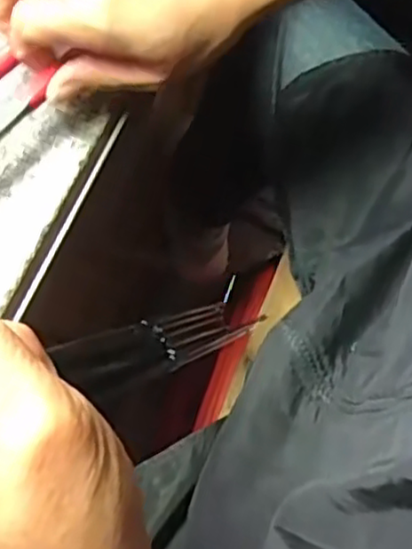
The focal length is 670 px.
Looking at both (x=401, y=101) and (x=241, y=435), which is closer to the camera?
(x=241, y=435)

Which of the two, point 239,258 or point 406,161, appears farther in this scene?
point 239,258

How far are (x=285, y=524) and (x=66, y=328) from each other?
0.741 metres

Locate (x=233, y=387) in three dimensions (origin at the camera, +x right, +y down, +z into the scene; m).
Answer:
(0.023, 0.098, 0.614)

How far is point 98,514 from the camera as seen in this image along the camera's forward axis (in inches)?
5.83

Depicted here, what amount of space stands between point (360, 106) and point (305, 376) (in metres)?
0.230

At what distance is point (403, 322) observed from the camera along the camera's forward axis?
34.9cm

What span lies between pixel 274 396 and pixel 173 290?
60.9 cm

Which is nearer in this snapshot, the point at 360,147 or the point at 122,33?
the point at 122,33

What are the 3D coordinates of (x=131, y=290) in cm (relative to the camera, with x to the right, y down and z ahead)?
(-10.7, 2.1, 97.2)

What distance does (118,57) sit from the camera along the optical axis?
304 millimetres

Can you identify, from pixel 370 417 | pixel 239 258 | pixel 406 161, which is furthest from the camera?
pixel 239 258

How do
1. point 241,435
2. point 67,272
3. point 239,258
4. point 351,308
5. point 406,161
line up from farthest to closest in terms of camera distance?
point 239,258, point 67,272, point 406,161, point 351,308, point 241,435

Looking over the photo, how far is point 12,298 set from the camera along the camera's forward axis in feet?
1.074

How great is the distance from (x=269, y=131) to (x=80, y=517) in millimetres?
410

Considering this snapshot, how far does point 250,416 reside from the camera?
0.368 metres

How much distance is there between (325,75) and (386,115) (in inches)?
2.19

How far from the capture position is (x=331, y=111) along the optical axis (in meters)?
0.510

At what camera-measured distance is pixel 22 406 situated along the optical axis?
0.463ft

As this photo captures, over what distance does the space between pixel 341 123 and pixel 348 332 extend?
0.602 feet

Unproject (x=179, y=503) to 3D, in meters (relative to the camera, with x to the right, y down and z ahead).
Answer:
(-0.017, 0.137, 0.429)

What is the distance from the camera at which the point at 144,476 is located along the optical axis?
446 mm

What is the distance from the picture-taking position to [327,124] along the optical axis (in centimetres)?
51.1
